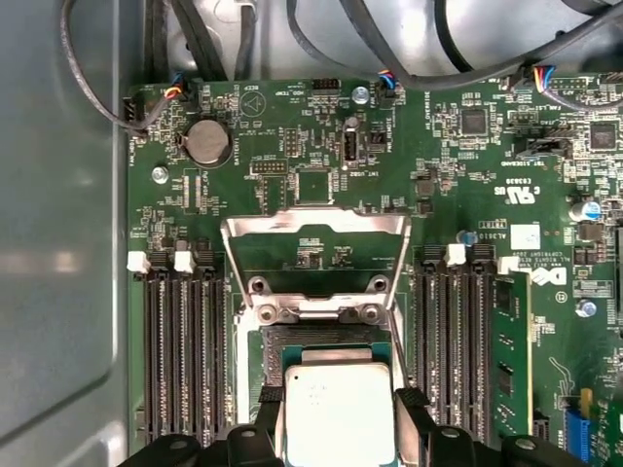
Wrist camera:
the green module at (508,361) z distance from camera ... 6.1 in
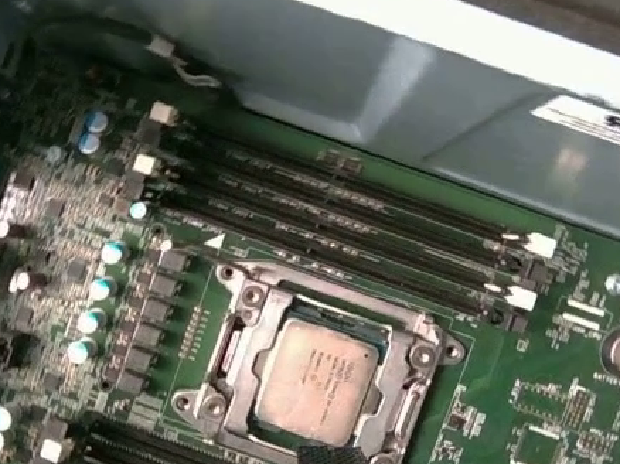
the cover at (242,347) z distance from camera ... 8.5 in
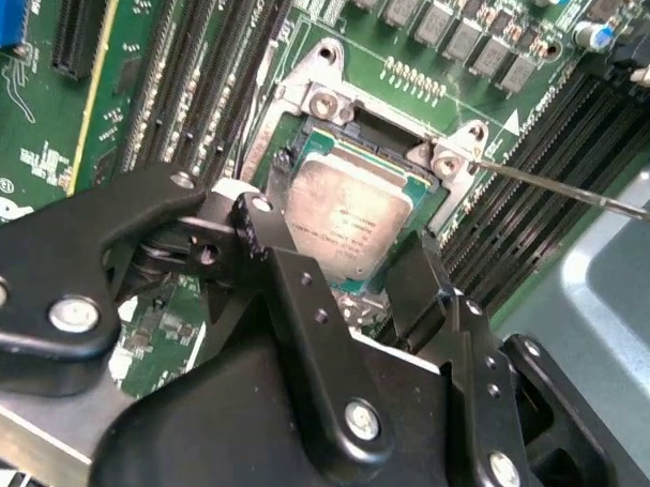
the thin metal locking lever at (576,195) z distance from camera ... 4.0 in
